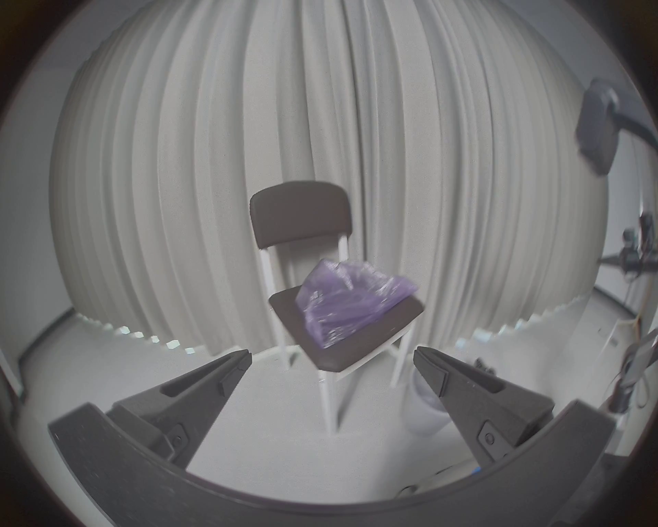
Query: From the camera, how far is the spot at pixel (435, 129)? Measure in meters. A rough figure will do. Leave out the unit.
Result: 0.47
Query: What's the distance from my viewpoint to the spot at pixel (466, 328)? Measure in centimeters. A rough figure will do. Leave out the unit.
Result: 82
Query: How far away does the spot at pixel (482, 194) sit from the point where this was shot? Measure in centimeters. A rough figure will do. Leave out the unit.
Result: 56
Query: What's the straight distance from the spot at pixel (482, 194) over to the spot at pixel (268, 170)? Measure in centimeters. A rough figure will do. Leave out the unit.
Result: 86
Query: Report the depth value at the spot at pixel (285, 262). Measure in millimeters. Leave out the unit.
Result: 739
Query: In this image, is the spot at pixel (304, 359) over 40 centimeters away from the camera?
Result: Yes.
